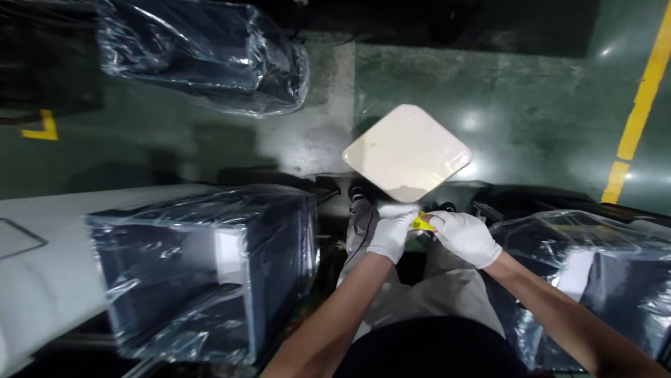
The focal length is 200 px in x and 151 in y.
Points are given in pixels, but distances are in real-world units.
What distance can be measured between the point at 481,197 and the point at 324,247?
981mm

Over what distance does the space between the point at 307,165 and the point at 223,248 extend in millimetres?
609

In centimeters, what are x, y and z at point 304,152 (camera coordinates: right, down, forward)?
(-16.1, -27.6, 122.4)

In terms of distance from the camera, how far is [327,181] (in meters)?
1.246

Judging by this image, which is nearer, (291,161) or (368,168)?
(368,168)

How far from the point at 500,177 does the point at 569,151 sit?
0.421m

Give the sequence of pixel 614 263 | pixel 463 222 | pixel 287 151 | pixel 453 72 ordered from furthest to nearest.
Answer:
1. pixel 287 151
2. pixel 453 72
3. pixel 614 263
4. pixel 463 222

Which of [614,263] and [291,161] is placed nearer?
[614,263]

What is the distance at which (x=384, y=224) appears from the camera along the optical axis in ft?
1.256

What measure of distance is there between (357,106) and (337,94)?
0.128m

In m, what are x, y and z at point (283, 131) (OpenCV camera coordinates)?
(-0.263, -0.416, 1.212)

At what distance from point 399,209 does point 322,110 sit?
88.1 cm

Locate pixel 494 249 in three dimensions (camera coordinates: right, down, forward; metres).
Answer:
(0.263, 0.142, 0.278)

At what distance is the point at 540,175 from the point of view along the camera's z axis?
795 millimetres

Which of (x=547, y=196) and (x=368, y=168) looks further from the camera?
(x=547, y=196)

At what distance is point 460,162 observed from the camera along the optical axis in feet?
1.570

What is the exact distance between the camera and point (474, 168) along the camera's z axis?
92.1 cm

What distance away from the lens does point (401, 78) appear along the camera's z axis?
35.19 inches

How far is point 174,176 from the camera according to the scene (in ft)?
5.233

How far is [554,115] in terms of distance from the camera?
67.4cm

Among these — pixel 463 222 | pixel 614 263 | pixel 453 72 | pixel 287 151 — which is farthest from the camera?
pixel 287 151

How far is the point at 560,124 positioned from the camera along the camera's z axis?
2.216 ft

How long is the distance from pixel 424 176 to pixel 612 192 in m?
1.351
